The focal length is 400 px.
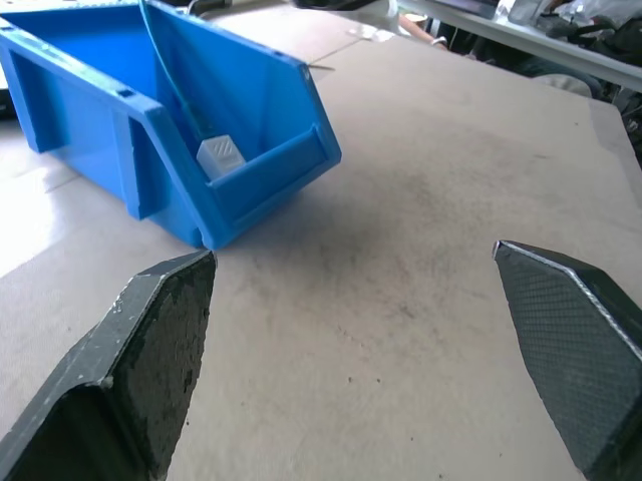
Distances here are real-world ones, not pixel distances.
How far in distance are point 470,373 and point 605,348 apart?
13.3 cm

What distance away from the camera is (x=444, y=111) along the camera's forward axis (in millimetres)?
450

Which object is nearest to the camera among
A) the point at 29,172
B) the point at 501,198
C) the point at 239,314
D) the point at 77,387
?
the point at 77,387

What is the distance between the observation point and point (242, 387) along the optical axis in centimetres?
16.2

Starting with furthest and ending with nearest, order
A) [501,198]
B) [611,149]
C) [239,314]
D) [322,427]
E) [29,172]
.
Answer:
[611,149]
[501,198]
[29,172]
[239,314]
[322,427]

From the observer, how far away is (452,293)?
0.227m

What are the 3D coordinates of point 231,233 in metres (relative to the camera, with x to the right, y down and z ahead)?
(-0.043, -0.004, 0.190)

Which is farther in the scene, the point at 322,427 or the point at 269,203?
the point at 269,203

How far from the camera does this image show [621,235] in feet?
1.027

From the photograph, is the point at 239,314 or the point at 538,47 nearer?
the point at 239,314

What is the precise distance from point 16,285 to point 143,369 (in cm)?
16.0

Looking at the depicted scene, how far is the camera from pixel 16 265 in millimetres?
187

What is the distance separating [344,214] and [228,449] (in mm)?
160

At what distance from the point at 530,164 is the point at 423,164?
0.409 ft

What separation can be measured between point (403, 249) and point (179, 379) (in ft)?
0.626

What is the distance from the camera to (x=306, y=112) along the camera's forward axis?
23.7 cm

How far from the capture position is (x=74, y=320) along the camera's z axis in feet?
0.560

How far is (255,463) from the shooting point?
14.1cm

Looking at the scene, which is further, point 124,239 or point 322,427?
point 124,239

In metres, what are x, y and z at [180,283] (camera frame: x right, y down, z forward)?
(-0.027, 0.008, 0.077)

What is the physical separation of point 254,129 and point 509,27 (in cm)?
103.3

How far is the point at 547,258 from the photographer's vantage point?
81 millimetres

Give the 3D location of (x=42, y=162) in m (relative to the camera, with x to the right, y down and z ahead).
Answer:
(-0.175, -0.050, 0.247)
